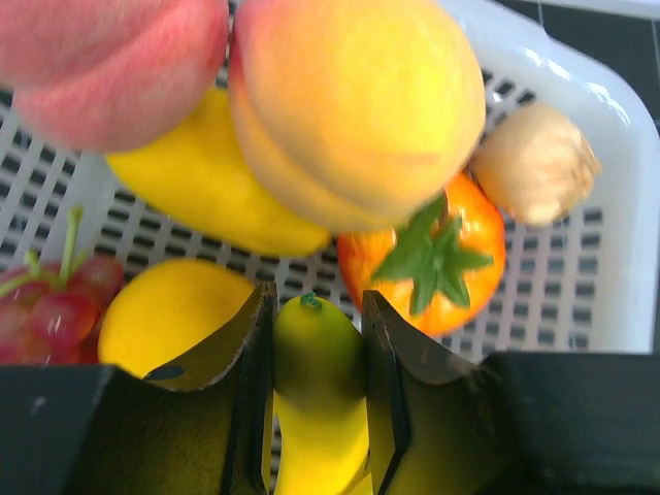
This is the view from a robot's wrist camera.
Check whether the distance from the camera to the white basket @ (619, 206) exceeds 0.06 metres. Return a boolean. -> True
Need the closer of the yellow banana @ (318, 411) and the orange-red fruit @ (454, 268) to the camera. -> The yellow banana
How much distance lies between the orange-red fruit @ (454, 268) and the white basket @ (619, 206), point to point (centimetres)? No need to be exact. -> About 7 centimetres
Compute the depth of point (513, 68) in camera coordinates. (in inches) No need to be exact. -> About 6 inches
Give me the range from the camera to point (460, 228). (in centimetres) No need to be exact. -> About 16 centimetres
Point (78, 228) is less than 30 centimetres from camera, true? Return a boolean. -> True
